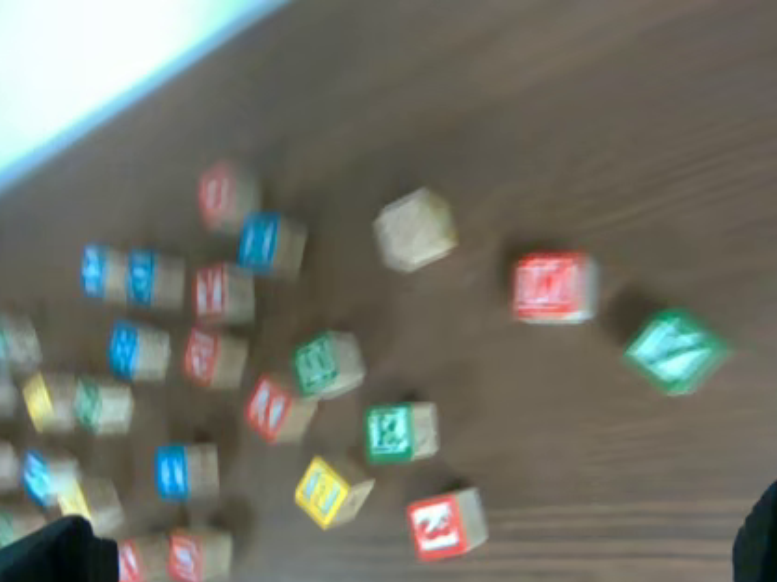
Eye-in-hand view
If the arm reached for the image centre instead of the green-faced cube at (679, 352), which way would it be off from the green-faced cube at (679, 352), right or left? Left.
Reading the image line by line, starting at the top like a page of text, which of the red-faced cube at (447, 519) or the small block at (413, 224) comes later? The red-faced cube.
With pixel rows counted downward from the top edge, which has the larger row number, the red-faced cube at (447, 519) or the green-faced cube at (679, 352)? The red-faced cube.
Numbering them 1 and 2 from the left in this photo, which gets number 1, the green-faced cube at (679, 352) or the red-faced cube at (447, 519)? The red-faced cube.
